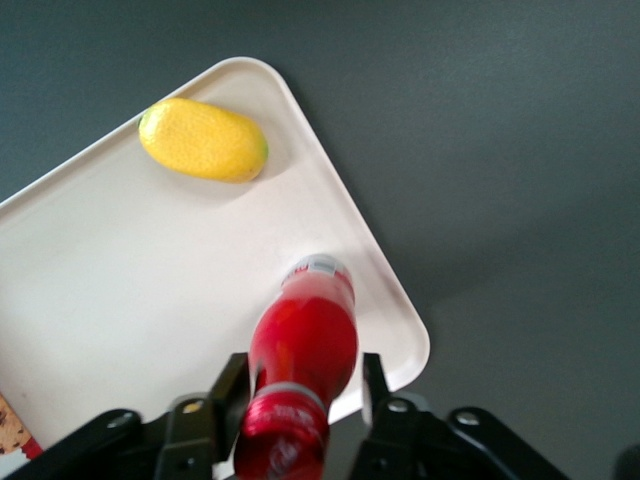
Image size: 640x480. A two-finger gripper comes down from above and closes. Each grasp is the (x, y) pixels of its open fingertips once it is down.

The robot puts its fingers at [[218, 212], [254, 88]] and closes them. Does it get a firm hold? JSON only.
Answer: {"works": true}

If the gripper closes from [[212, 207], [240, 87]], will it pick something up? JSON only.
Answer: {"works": true}

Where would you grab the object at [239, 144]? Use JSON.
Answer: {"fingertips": [[202, 193], [223, 94]]}

